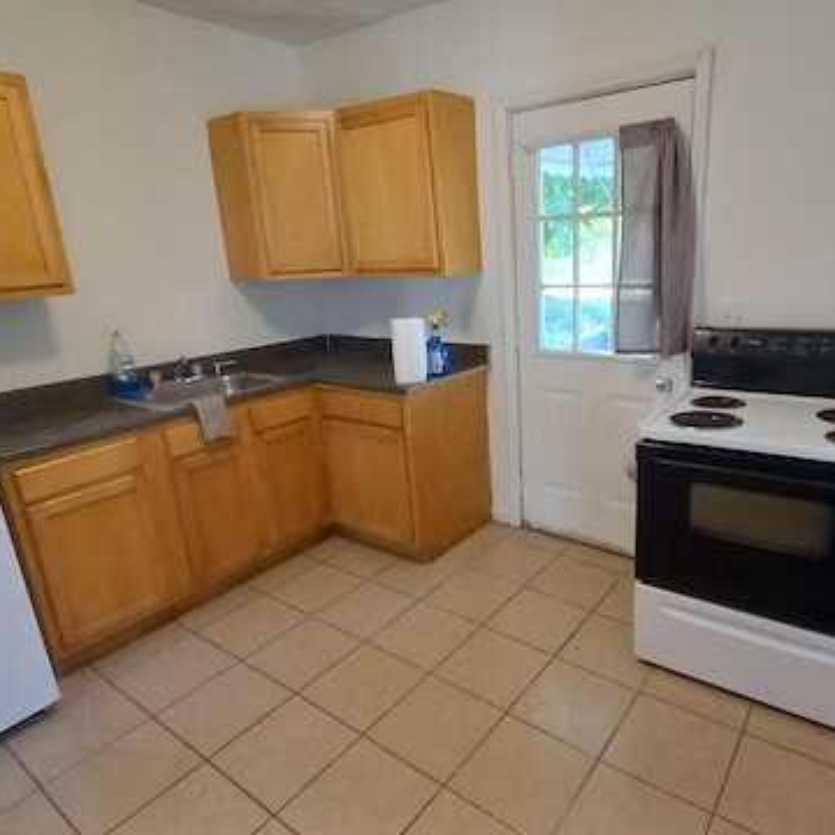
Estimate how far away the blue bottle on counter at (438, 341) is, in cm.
277.7
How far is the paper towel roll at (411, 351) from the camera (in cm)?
260.7
